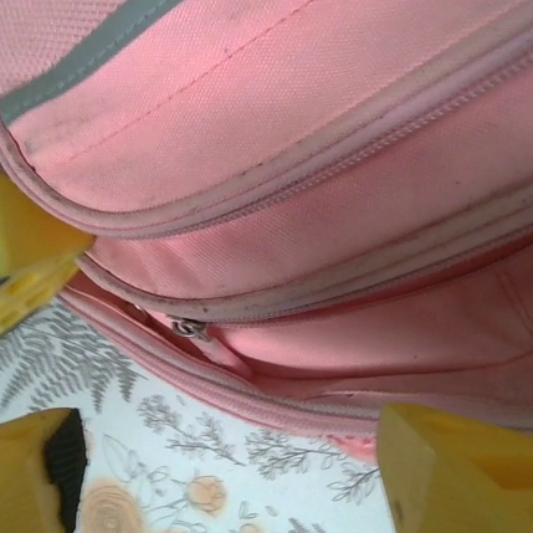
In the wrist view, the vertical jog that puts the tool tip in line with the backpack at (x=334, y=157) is 1.8 inches up.
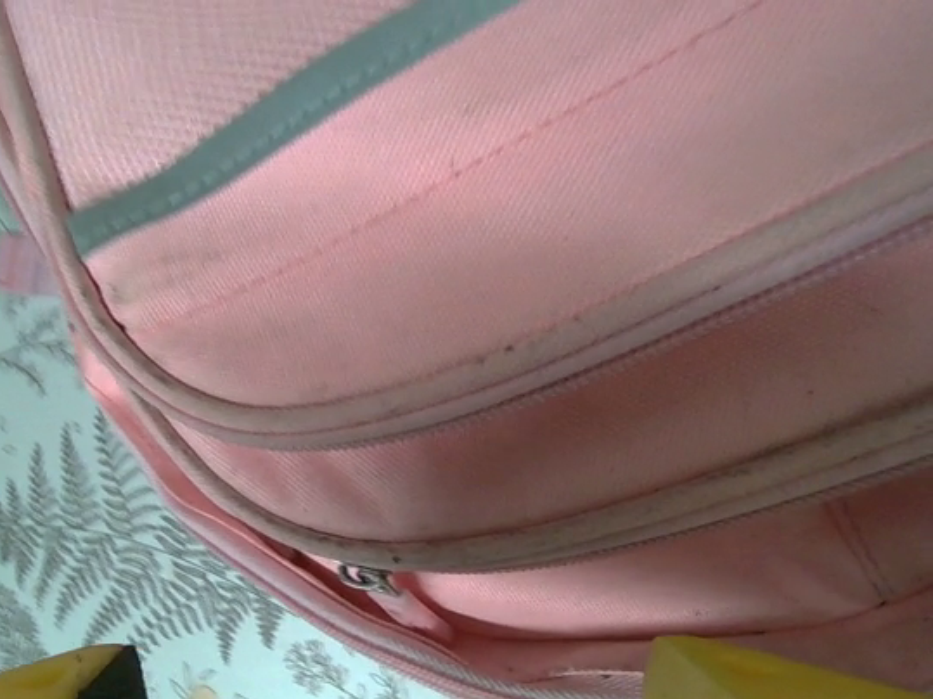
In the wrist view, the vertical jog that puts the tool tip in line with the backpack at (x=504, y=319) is 1.7 inches up.
